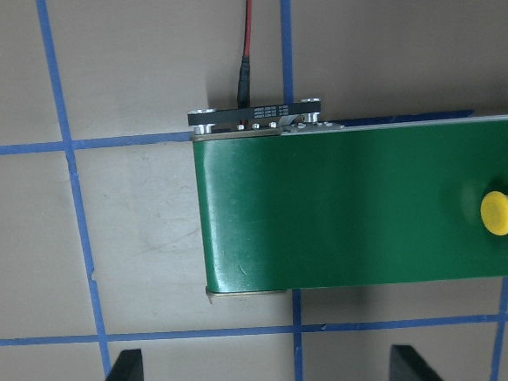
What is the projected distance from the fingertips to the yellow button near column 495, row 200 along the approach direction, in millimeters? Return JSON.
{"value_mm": 203}

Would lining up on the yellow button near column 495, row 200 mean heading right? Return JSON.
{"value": true}

